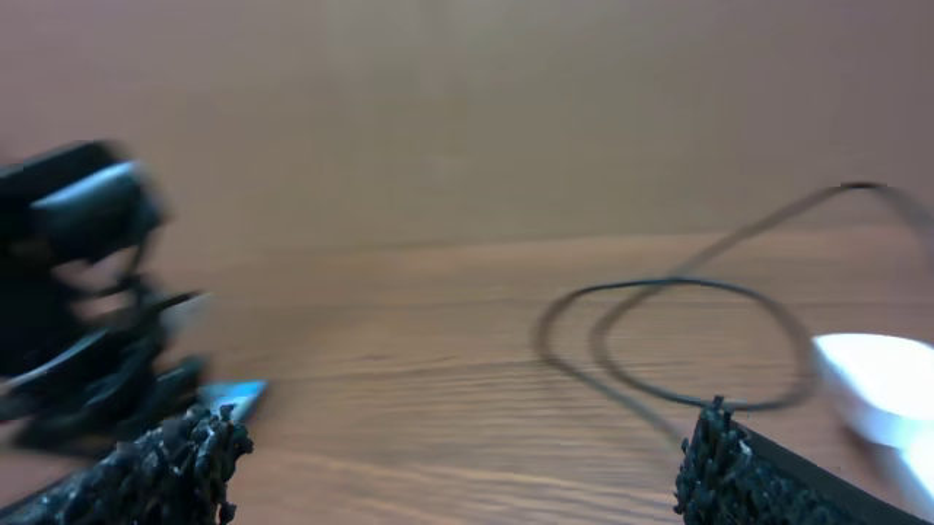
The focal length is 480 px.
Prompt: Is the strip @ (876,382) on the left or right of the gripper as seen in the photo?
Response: Right, that's it.

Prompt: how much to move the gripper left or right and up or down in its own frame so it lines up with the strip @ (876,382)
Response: Shift 9.1 inches right and 4.0 inches down.

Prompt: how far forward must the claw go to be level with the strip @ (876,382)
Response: Close to 5.6 inches.

